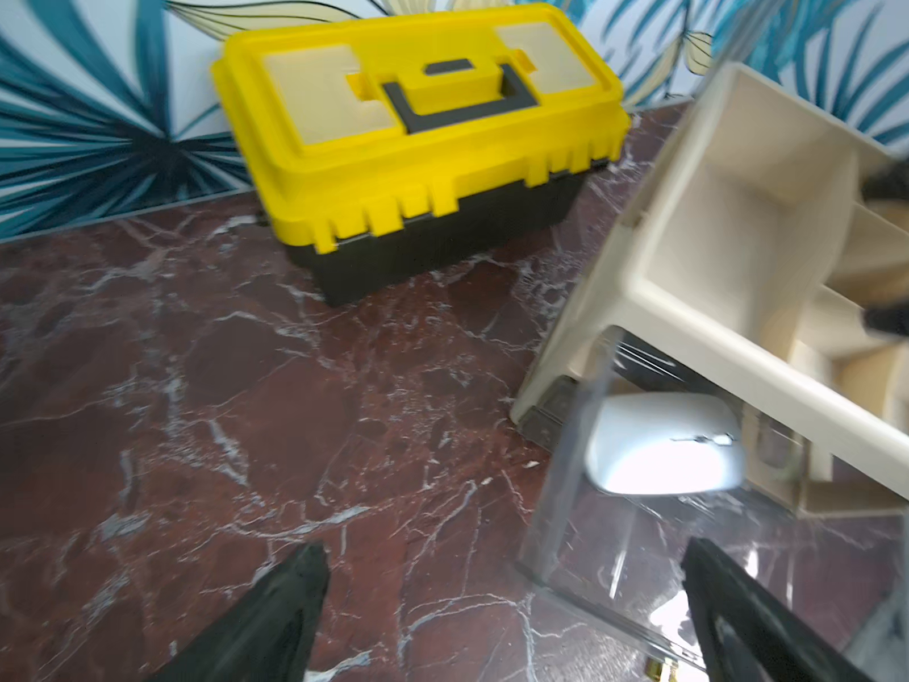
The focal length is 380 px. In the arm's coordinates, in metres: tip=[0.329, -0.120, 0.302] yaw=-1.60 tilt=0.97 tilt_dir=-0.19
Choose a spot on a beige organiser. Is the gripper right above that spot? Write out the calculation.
Beige organiser: pixel (749, 254)
Spot straight below the gripper: (429, 554)
Offset right in the picture ≈ 0.171 m
Offset up in the picture ≈ 0.159 m
Picture right, in the arm's axes = (cos(yaw), sin(yaw)) = (cos(-1.60), sin(-1.60)) = (-0.029, -1.000)
Picture up, in the arm's axes = (-sin(yaw), cos(yaw)) = (1.000, -0.029)
Move = offset right · picture right + offset up · picture up = 0.171 · (-0.029, -1.000) + 0.159 · (1.000, -0.029) = (0.154, -0.176) m
Target = tip + move = (0.329, -0.120) + (0.154, -0.176) = (0.483, -0.296) m
Length of the move = √(0.154² + (-0.176)²) = 0.234 m
Lined up (within 0.02 m)? 0.234 ≥ 0.02, so no
